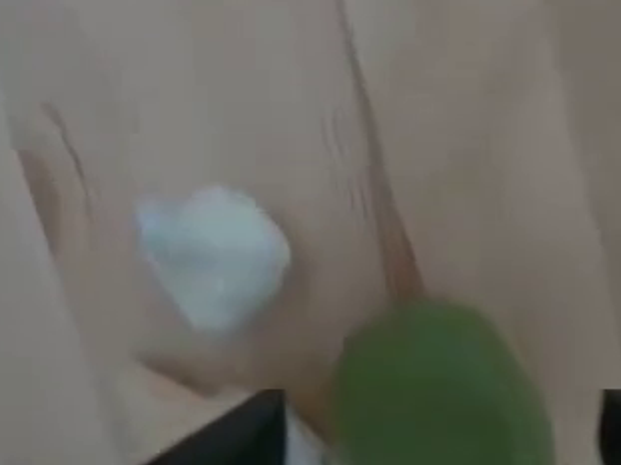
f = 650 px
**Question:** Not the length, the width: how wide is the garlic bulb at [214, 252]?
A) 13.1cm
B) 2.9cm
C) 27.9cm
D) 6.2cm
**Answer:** B

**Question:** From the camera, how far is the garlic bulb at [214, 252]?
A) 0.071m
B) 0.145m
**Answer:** B

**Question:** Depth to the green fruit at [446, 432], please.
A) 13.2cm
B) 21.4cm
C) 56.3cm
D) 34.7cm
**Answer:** A

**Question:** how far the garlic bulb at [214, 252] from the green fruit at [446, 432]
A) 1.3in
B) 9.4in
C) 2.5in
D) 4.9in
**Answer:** C

